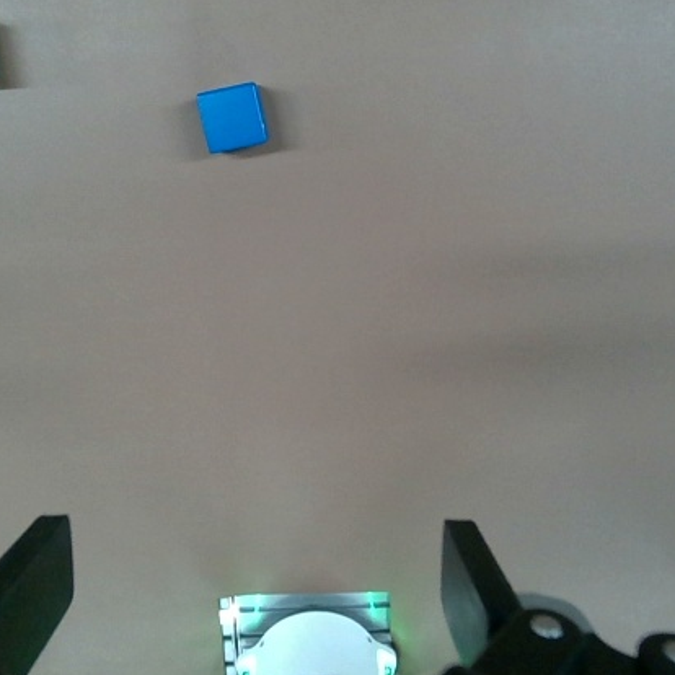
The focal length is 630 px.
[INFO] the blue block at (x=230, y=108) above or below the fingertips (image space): above
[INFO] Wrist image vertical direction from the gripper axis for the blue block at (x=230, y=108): up
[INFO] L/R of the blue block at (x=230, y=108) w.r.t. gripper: left
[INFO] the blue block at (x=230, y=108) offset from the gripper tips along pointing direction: 38 centimetres
